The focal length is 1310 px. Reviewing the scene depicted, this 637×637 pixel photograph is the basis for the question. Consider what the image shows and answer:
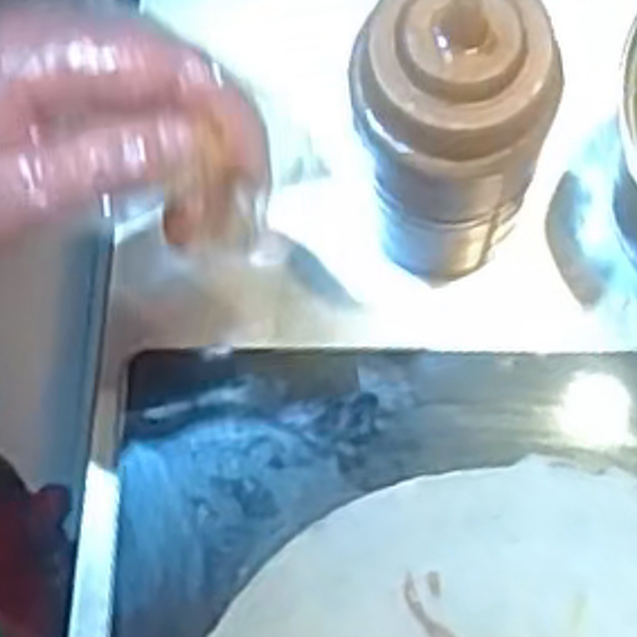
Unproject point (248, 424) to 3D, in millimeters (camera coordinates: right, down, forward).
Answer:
(-25, 38, 491)

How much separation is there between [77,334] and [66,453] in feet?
0.226

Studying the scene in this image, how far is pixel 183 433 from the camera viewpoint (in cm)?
49.4

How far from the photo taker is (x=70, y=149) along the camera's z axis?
340 mm

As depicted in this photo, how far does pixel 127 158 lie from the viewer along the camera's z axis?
341mm

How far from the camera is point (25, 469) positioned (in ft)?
2.483

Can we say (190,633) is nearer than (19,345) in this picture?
Yes

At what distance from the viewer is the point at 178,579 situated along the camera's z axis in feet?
1.603

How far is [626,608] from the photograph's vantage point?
46.9cm

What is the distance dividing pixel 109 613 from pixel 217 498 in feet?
0.188

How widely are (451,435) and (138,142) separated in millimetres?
194

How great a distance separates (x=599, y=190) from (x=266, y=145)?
0.202 m

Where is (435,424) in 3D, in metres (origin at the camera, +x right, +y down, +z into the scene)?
(0.043, 0.038, 0.487)

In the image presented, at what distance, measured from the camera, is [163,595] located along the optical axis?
489mm

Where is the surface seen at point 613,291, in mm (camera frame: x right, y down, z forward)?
(118, -11, 521)

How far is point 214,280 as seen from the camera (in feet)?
1.767

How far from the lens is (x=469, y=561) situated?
47.6cm

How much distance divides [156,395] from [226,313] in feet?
0.185

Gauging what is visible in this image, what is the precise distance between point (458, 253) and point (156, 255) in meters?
0.124
